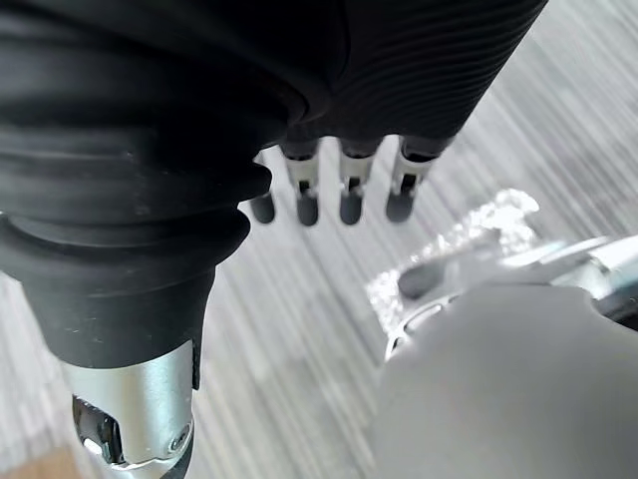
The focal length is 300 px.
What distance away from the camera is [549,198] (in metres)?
0.572

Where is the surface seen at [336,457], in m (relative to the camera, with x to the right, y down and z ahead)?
(0.043, 0.368, 0.540)

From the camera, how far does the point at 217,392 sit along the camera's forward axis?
1.906ft

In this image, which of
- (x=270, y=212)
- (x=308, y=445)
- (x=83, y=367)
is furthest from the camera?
(x=308, y=445)

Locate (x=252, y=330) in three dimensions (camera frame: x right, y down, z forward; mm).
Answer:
(-116, 154, 588)

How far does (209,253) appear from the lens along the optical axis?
6.4 cm

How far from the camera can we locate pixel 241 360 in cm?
58.2

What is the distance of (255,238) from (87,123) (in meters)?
0.574

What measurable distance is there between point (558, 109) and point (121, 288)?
791 mm

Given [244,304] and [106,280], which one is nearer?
[106,280]

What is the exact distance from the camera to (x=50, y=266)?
5.3 centimetres

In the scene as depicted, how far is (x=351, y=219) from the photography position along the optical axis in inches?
6.78

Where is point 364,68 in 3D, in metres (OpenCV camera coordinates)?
(0.011, -0.039, 0.064)

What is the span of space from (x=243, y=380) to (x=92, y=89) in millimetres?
608

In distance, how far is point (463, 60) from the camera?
2.50 inches

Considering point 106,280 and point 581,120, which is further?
point 581,120

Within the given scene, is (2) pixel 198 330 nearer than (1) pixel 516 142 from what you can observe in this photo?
Yes

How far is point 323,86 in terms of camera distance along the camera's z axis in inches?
2.47

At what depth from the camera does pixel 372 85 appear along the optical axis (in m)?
0.069

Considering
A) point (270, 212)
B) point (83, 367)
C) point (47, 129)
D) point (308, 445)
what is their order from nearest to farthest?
point (47, 129) < point (83, 367) < point (270, 212) < point (308, 445)

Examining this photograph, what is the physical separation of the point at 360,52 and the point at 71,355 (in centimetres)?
8.8

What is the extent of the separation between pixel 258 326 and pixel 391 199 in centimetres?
48.9

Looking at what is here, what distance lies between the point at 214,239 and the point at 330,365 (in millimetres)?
547
